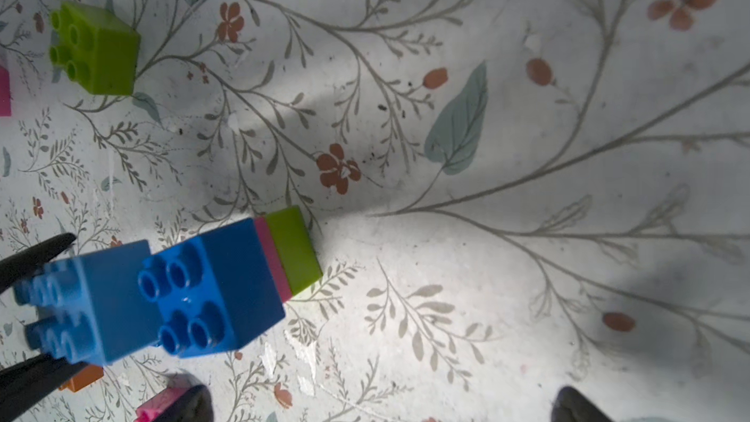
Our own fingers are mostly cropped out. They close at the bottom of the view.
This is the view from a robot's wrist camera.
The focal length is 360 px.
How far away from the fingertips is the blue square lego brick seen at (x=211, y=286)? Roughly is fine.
56 mm
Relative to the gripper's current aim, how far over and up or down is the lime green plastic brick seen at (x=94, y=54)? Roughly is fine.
139 mm left / 71 mm up
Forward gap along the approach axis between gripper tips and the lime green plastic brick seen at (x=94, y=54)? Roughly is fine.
116 mm
